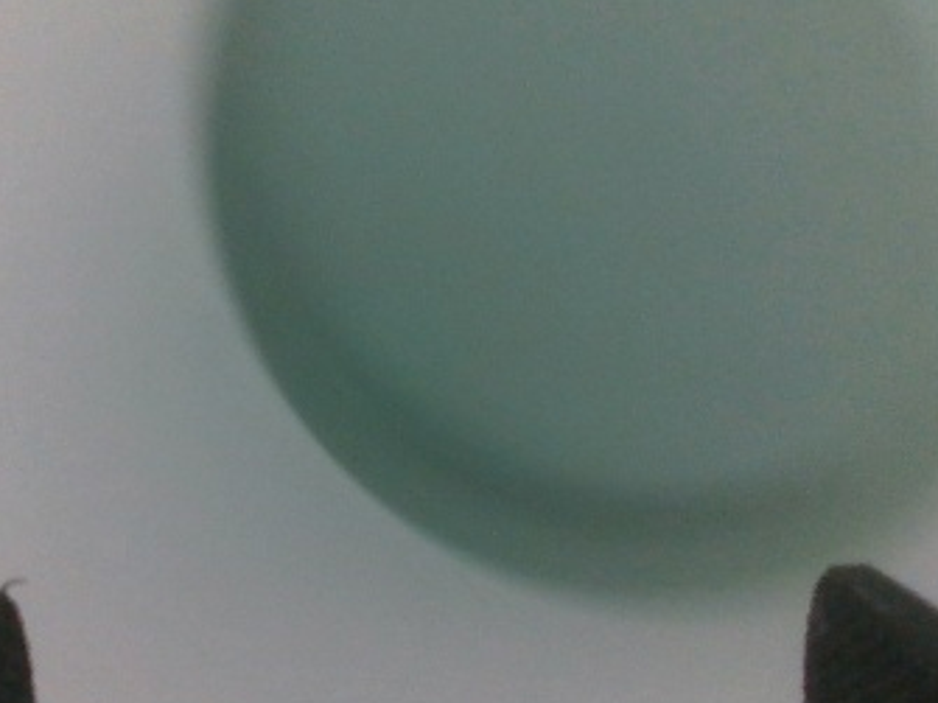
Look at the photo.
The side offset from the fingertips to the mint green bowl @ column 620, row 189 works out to 5.1 centimeters to the right.
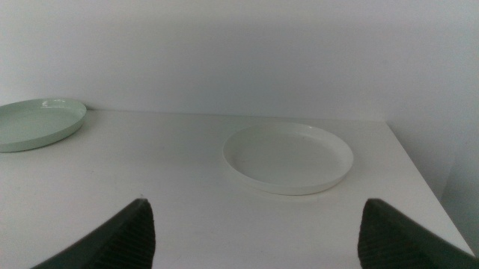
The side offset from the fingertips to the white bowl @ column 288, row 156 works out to 6.5 centimeters to the right.
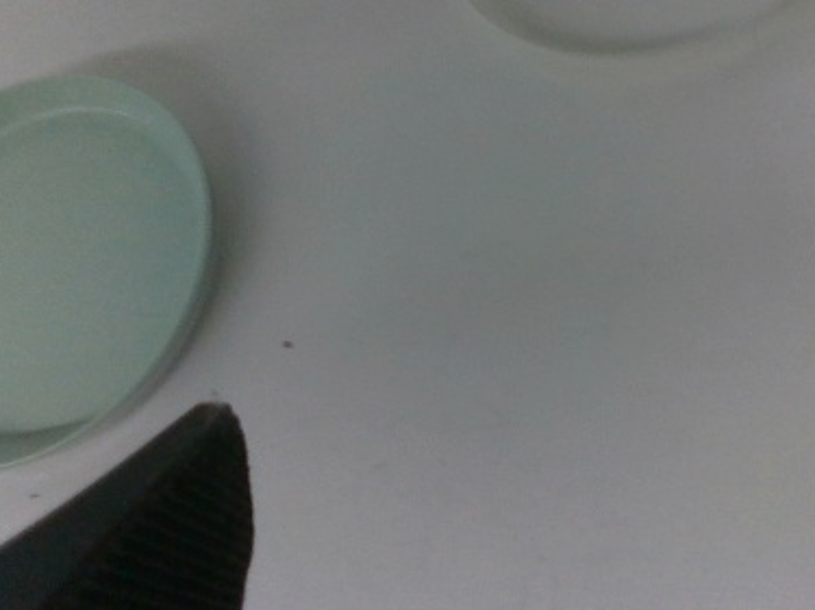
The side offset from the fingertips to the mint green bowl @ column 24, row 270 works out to 22.9 centimeters to the left.
